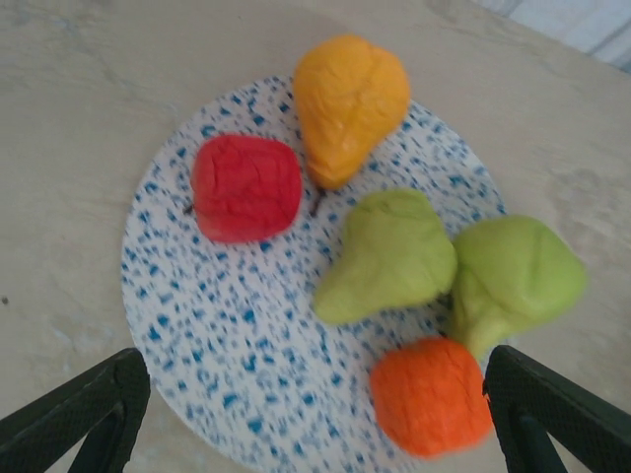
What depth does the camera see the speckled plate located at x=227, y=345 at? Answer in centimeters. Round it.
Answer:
Estimated at 22 centimeters.
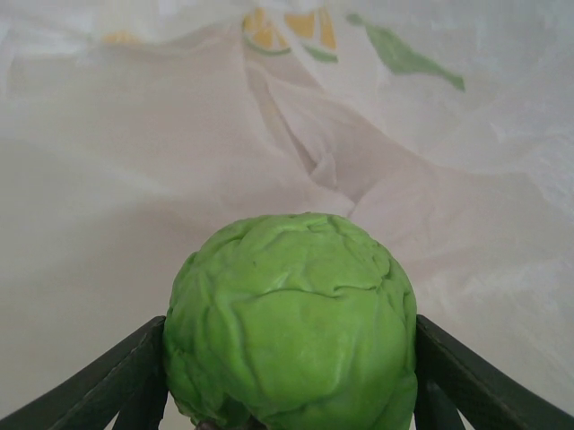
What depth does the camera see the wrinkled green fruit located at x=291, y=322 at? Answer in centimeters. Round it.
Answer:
Estimated at 7 centimeters.
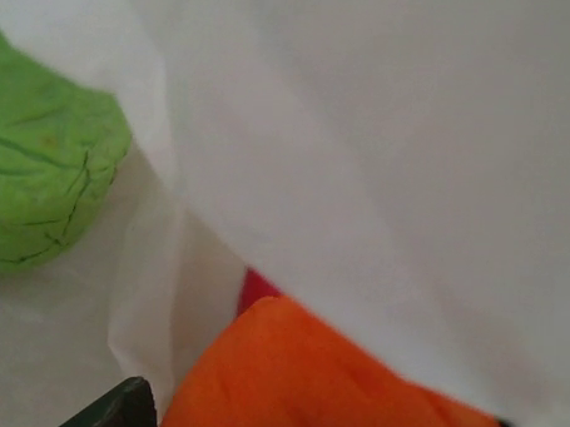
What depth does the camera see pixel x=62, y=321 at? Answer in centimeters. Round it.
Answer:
Estimated at 15 centimeters.
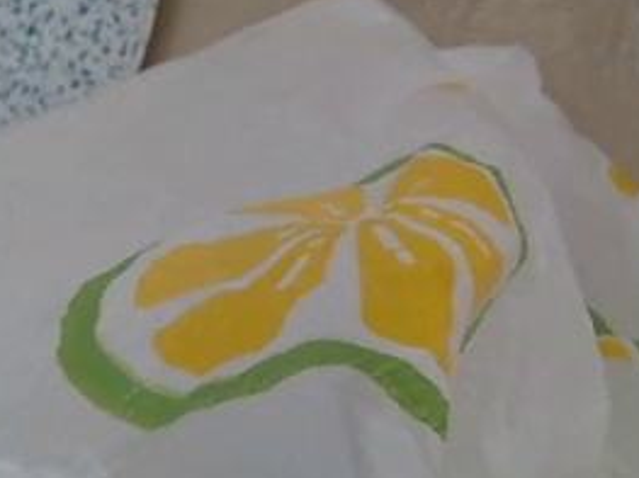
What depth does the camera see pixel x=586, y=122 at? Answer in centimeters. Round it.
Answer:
Estimated at 34 centimeters.
